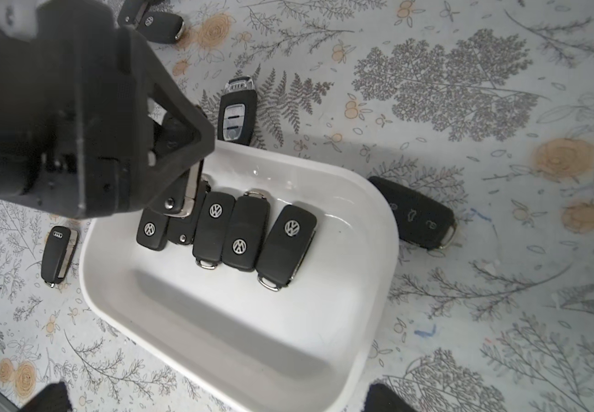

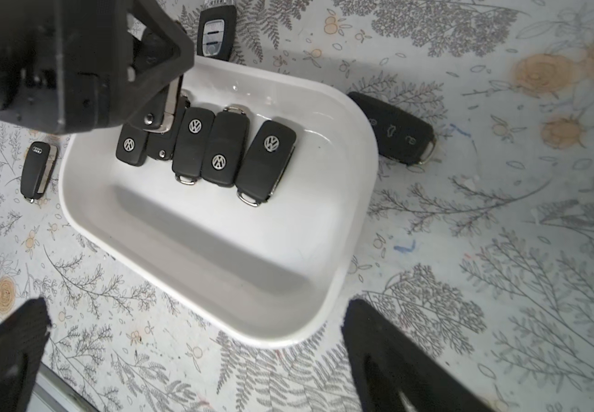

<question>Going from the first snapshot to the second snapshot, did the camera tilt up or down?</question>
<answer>down</answer>
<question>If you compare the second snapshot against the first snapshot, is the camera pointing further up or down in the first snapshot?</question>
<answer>up</answer>
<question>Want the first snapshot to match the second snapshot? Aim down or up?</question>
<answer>down</answer>
